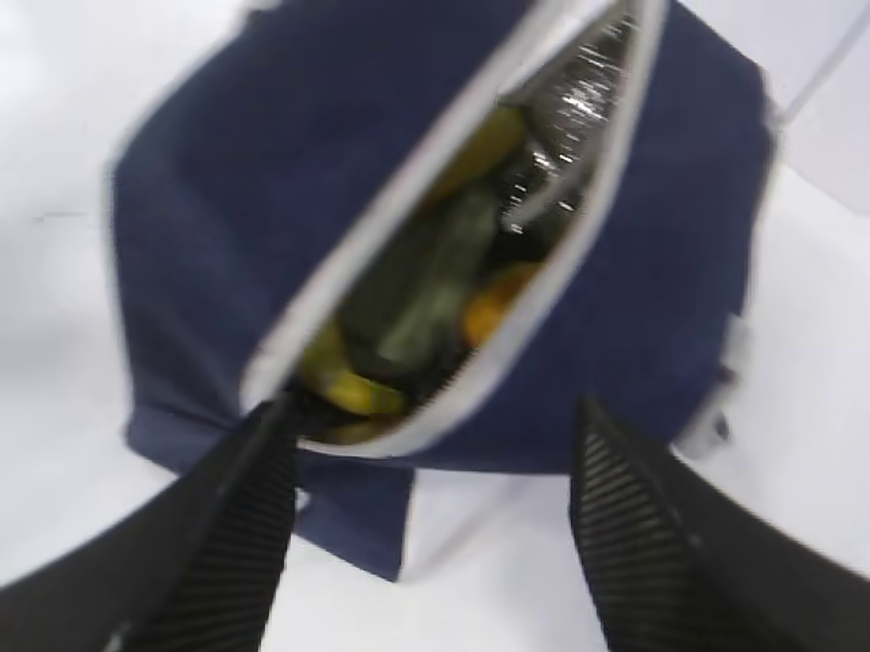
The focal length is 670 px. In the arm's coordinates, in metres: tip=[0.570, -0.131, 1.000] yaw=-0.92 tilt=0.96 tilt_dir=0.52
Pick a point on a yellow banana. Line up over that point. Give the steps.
Yellow banana: pixel (347, 387)
Spot straight below the gripper: (338, 586)
Error right in the image: about -0.008 m
Error up in the image: about 0.054 m
Image right, in the arm's axes = (cos(yaw), sin(yaw)) = (cos(-0.92), sin(-0.92)) = (0.606, -0.796)
Image up, in the arm's axes = (-sin(yaw), cos(yaw)) = (0.796, 0.606)
Move = error right * image right + error up * image up = -0.008 * (0.606, -0.796) + 0.054 * (0.796, 0.606) = (0.038, 0.039) m
New position = tip + move = (0.570, -0.131) + (0.038, 0.039) = (0.608, -0.092) m
Distance to move = sqrt(0.038^2 + 0.039^2) = 0.054 m
Lined up to begin with (within 0.02 m)? 0.054 >= 0.02, so no
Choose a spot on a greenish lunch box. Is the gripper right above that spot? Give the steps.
Greenish lunch box: pixel (428, 279)
Spot straight below the gripper: (338, 586)
Error right in the image: about 0.030 m
Error up in the image: about 0.127 m
Image right, in the arm's axes = (cos(yaw), sin(yaw)) = (cos(-0.92), sin(-0.92)) = (0.606, -0.796)
Image up, in the arm's axes = (-sin(yaw), cos(yaw)) = (0.796, 0.606)
Move = error right * image right + error up * image up = 0.030 * (0.606, -0.796) + 0.127 * (0.796, 0.606) = (0.119, 0.053) m
New position = tip + move = (0.570, -0.131) + (0.119, 0.053) = (0.689, -0.078) m
Distance to move = sqrt(0.119^2 + 0.053^2) = 0.130 m
Lined up (within 0.02 m)? 0.130 >= 0.02, so no
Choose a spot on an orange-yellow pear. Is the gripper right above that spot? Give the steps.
Orange-yellow pear: pixel (492, 306)
Spot straight below the gripper: (338, 586)
Error right in the image: about 0.064 m
Error up in the image: about 0.120 m
Image right, in the arm's axes = (cos(yaw), sin(yaw)) = (cos(-0.92), sin(-0.92)) = (0.606, -0.796)
Image up, in the arm's axes = (-sin(yaw), cos(yaw)) = (0.796, 0.606)
Move = error right * image right + error up * image up = 0.064 * (0.606, -0.796) + 0.120 * (0.796, 0.606) = (0.134, 0.022) m
New position = tip + move = (0.570, -0.131) + (0.134, 0.022) = (0.704, -0.109) m
Distance to move = sqrt(0.134^2 + 0.022^2) = 0.136 m
Lined up (within 0.02 m)? 0.136 >= 0.02, so no
